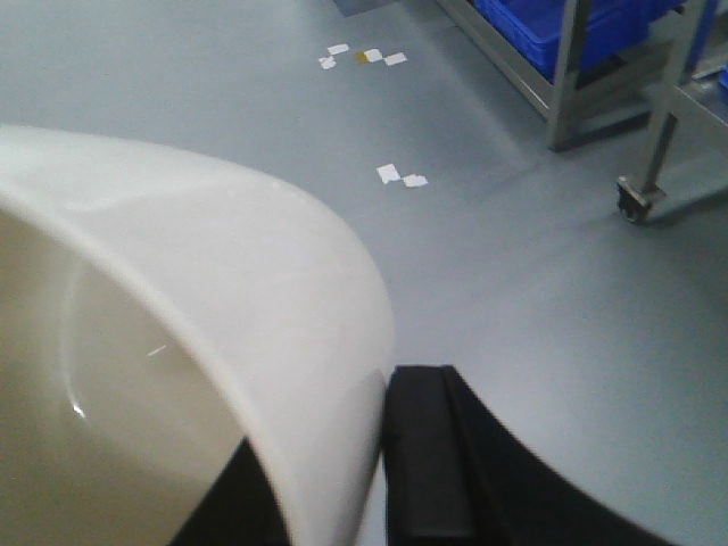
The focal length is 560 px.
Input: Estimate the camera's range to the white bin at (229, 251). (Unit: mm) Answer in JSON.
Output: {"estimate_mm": 104}
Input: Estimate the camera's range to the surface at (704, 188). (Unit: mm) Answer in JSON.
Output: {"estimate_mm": 1324}
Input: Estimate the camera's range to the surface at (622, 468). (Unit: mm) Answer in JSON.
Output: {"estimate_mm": 983}
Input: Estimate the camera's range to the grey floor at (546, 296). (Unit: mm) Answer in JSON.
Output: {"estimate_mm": 1214}
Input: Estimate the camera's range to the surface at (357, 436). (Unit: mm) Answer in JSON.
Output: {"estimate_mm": 105}
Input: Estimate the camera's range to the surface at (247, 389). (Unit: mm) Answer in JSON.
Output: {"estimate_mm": 84}
